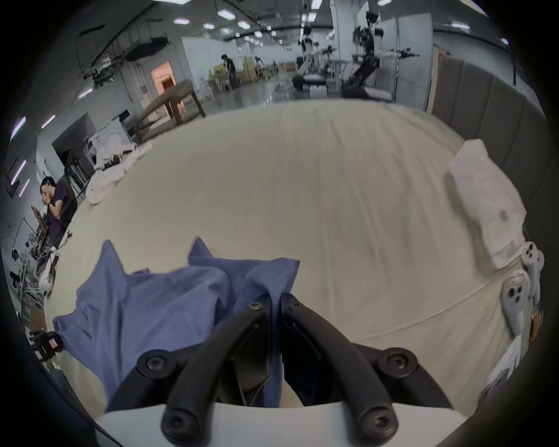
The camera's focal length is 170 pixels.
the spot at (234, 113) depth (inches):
22.5
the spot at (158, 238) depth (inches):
8.6
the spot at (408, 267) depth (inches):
5.7
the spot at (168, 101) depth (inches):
42.7
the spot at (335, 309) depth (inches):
5.4
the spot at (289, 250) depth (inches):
7.1
